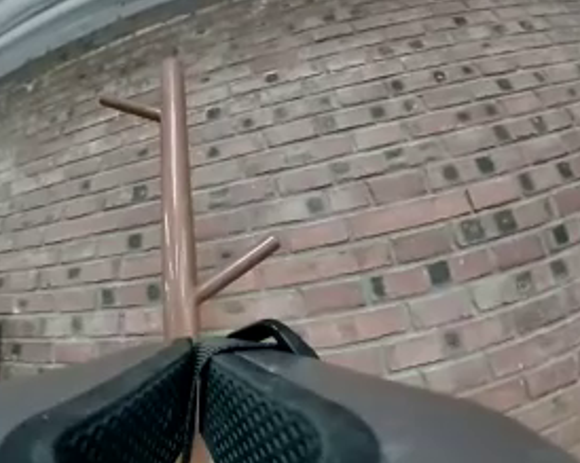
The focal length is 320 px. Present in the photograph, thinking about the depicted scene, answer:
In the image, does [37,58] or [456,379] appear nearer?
[456,379]

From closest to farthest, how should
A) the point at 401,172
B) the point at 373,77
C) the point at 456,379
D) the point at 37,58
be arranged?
the point at 456,379 < the point at 401,172 < the point at 373,77 < the point at 37,58

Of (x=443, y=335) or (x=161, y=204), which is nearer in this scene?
(x=161, y=204)

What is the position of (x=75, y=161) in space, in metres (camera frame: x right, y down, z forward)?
(-0.581, -0.182, 0.725)

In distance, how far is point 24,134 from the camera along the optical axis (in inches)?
30.92

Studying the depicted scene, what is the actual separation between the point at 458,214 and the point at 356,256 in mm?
213

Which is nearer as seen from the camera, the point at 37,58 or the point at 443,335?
the point at 443,335

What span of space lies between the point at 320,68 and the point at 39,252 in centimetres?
86.1

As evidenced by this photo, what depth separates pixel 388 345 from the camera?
22.01 inches

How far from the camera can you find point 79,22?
914mm

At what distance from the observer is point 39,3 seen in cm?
70.0

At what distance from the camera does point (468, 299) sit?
570 mm

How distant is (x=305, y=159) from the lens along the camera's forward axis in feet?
2.208

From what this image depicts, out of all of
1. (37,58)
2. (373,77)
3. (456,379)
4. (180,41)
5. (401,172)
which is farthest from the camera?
(37,58)

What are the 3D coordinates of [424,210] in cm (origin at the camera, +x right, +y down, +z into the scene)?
(25.6, -3.5, 62.2)

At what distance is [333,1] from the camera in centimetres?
82.8

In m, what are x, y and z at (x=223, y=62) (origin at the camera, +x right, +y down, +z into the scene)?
(-0.164, -0.463, 0.785)

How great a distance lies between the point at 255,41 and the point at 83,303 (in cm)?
81.9

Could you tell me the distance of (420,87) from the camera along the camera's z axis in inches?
27.72

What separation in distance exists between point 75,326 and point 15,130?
77.4cm

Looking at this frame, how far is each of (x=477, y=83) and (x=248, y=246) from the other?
0.645 m

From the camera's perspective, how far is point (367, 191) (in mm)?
641

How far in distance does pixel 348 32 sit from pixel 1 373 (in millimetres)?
1265
